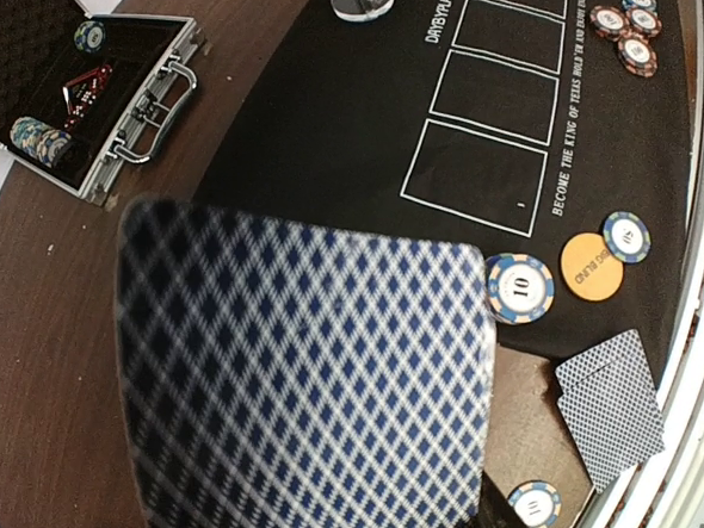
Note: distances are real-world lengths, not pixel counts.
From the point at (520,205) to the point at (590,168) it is 0.068 meters.
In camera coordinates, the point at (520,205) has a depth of 0.264 meters.
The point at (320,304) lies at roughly 0.054 meters from the camera.
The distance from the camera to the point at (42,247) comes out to 0.341 meters.
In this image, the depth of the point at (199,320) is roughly 0.046 meters.
